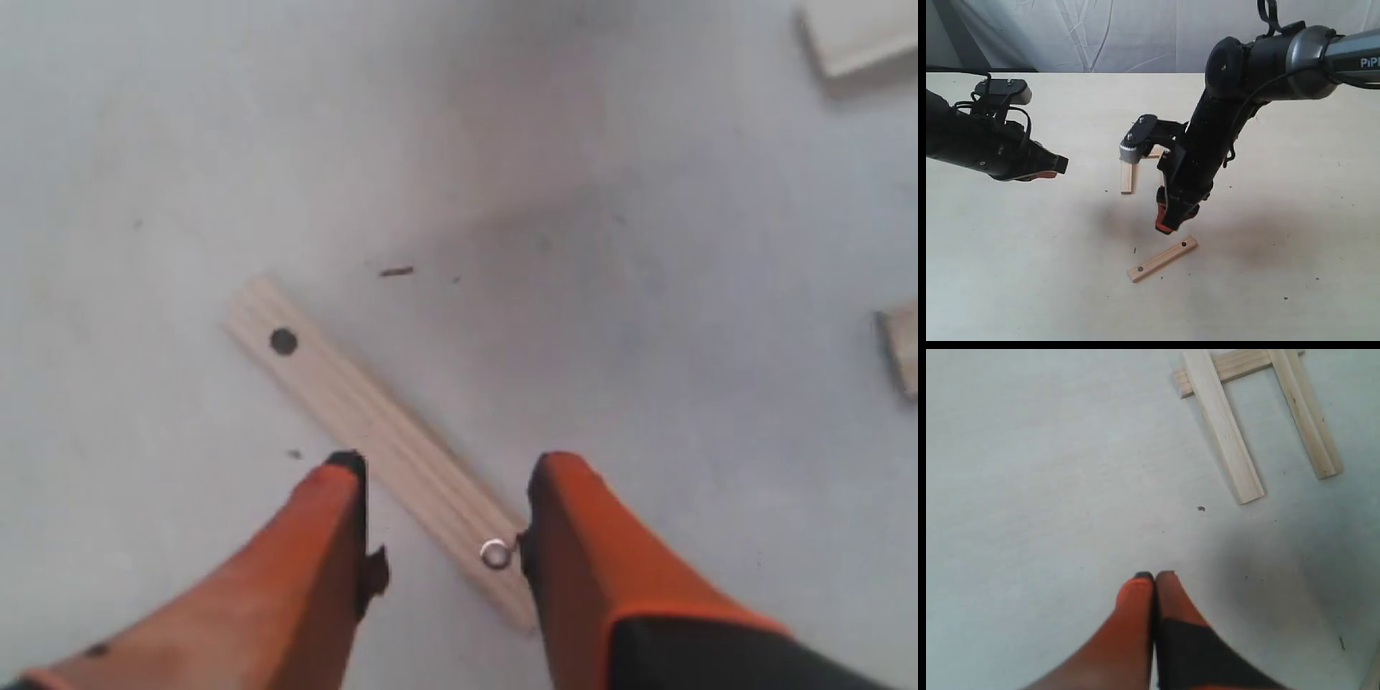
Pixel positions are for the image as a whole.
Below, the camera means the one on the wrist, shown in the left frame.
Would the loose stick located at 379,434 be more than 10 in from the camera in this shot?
no
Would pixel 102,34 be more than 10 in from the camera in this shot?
no
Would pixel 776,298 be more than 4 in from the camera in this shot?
yes
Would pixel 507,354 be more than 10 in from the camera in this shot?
no
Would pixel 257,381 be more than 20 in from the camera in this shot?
no
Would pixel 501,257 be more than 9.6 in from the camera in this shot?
no
